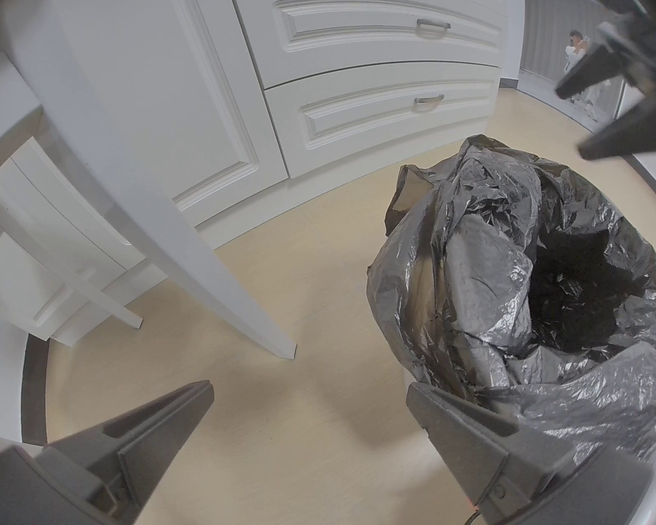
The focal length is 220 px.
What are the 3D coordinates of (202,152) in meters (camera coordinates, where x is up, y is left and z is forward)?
(0.187, 0.203, 0.304)

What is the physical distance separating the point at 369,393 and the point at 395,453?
0.088m

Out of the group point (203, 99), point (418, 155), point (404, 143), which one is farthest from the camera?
point (418, 155)

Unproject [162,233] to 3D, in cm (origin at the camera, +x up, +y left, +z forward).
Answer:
(1.6, 8.3, 9.1)

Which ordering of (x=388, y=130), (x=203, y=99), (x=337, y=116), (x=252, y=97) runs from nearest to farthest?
1. (x=203, y=99)
2. (x=252, y=97)
3. (x=337, y=116)
4. (x=388, y=130)

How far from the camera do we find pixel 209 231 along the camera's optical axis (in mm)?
419

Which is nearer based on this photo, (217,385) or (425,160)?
(217,385)

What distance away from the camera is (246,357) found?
0.310 m

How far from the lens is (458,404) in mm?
63

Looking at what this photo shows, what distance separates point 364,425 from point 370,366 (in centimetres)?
8.2

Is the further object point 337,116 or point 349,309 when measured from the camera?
point 337,116

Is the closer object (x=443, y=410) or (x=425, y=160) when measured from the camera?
(x=443, y=410)

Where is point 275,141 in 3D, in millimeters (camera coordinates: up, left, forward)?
(223, 92, 361)

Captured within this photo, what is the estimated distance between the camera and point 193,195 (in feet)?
1.131

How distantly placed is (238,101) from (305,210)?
10.57 inches

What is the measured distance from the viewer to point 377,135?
0.463 m

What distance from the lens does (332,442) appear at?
0.227m

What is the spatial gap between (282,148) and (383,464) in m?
0.526

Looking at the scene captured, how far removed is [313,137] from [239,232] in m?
0.259

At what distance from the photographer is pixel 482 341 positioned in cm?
7.3

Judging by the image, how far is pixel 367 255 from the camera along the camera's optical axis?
40.0 centimetres

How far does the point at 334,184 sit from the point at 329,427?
1.626 ft

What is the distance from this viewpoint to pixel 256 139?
340 millimetres
